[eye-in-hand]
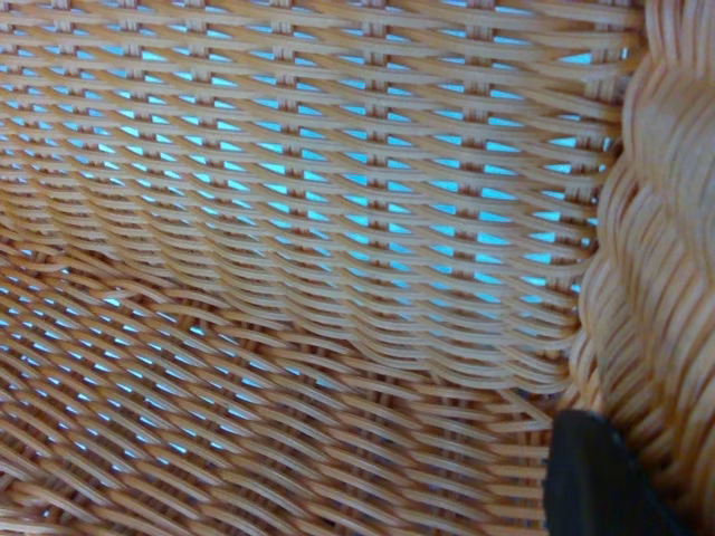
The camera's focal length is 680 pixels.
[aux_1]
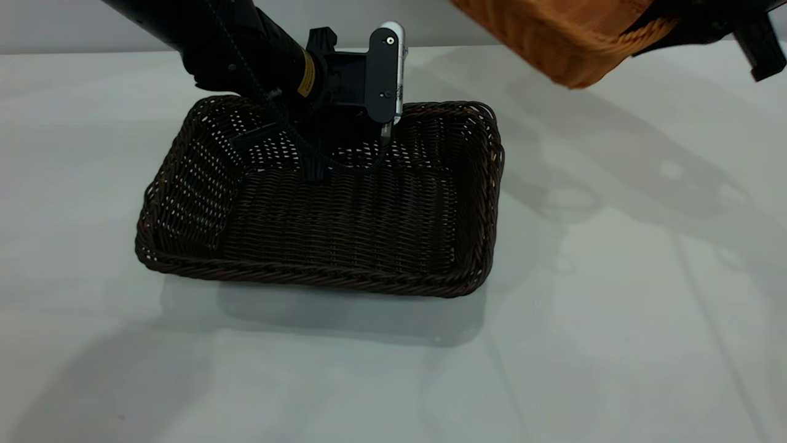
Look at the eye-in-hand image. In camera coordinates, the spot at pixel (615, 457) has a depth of eleven centimetres.
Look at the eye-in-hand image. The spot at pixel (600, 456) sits ten centimetres from the camera.
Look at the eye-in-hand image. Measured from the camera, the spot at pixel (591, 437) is eleven centimetres away.
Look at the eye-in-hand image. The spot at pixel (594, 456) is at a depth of ten centimetres.
